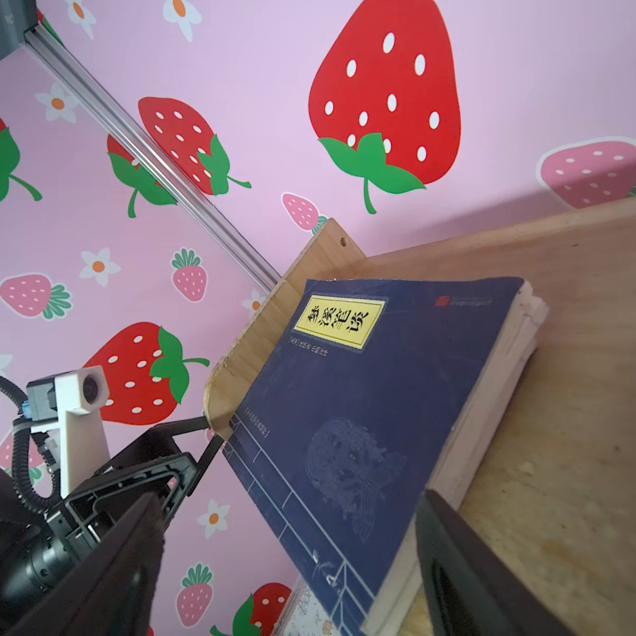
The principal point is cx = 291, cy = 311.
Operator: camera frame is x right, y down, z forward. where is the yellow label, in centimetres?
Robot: (3.2, 0.6, 23.0)
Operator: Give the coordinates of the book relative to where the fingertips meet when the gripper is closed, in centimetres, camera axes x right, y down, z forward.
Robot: (3.8, -0.4, 7.4)
